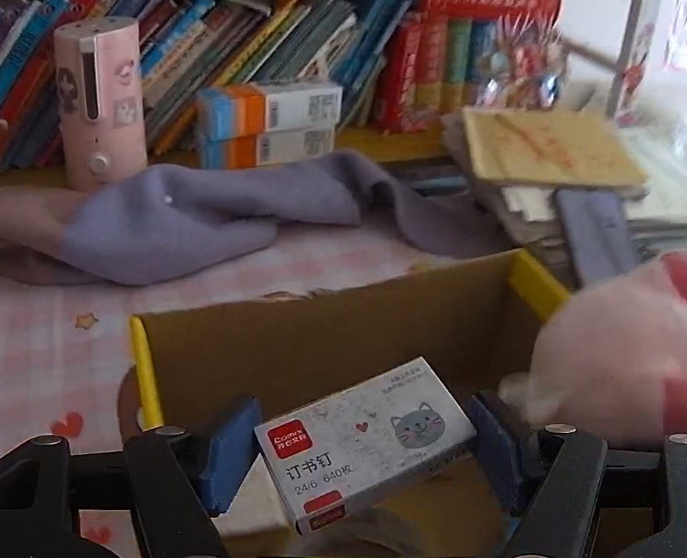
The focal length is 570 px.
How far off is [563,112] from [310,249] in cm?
32.6

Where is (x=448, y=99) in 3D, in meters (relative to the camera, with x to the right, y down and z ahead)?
(0.141, -0.242, 0.731)

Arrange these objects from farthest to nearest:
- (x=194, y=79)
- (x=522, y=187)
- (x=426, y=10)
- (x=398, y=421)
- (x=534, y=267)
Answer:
(x=426, y=10) → (x=194, y=79) → (x=522, y=187) → (x=534, y=267) → (x=398, y=421)

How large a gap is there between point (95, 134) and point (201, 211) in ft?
0.418

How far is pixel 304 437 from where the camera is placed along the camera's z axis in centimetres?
13.6

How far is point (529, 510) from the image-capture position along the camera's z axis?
2.88 inches

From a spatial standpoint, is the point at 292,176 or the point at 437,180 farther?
the point at 437,180

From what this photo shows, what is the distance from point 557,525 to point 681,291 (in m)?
0.143

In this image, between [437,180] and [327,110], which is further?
[437,180]

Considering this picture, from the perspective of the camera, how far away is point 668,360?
153mm

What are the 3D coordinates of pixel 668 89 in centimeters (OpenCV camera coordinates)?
(68.2, -40.0, 100.6)

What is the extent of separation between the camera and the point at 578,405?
16.1 cm

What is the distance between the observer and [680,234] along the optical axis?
0.520 meters

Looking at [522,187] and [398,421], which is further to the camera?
[522,187]

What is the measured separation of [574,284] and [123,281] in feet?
1.271

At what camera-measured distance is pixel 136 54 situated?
474 mm

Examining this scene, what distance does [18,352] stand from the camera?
394 mm

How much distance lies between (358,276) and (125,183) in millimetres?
225

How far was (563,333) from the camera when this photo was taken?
0.178 meters

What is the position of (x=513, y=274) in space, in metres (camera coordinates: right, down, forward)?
(0.109, -0.002, 0.352)

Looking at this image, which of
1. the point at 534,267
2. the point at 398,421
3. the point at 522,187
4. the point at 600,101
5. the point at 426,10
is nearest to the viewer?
the point at 398,421

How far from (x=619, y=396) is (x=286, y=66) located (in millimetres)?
535

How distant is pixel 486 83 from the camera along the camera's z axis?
0.632m
